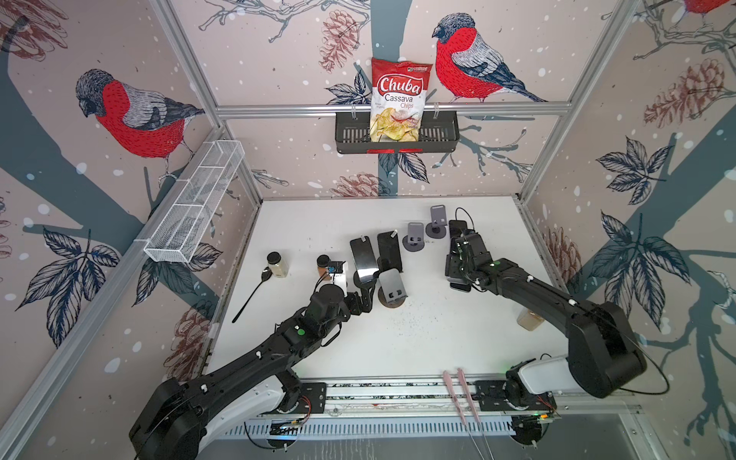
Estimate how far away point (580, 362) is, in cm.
45.0
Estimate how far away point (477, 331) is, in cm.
86.6
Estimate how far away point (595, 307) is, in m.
0.47
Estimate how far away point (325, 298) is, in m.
0.60
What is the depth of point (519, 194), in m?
1.26
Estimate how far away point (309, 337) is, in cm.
59.5
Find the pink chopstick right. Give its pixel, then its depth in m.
(461, 375), 0.795 m
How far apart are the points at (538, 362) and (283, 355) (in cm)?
54.1
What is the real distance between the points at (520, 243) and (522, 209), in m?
0.22
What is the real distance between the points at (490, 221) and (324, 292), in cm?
81.4
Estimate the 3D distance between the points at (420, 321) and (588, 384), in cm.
48.3
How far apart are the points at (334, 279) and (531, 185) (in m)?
0.99
